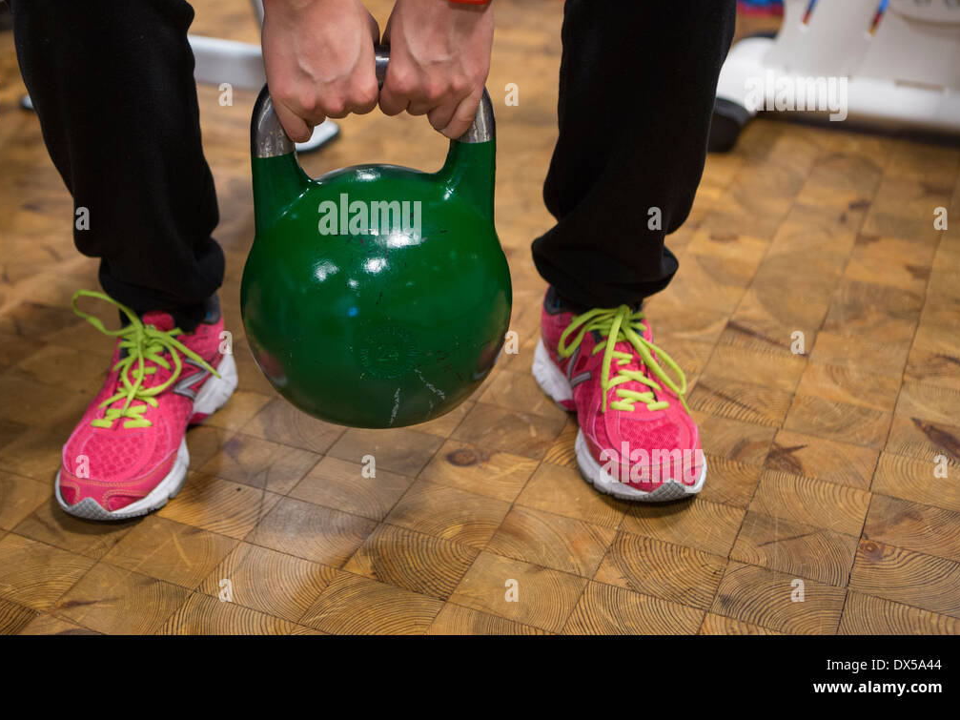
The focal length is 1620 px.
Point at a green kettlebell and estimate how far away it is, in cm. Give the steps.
Location: (375, 277)
Edges: (378, 54), (386, 426)
Size in the image = sqrt((386 - 378)^2 + (426 - 54)^2) = 372 px
True size: about 27.8 cm
Distance from the camera = focal length * true size / size in the image = 1620 * 27.8 / 372 = 121.1 cm
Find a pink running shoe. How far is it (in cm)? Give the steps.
Location: (143, 416)
Edges: (91, 518), (205, 322)
Size in the image = sqrt((205 - 91)^2 + (518 - 322)^2) = 227 px
True size: about 19.1 cm
Distance from the camera = focal length * true size / size in the image = 1620 * 19.1 / 227 = 136.3 cm
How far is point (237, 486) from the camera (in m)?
1.37
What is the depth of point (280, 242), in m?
1.23
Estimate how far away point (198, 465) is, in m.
1.40
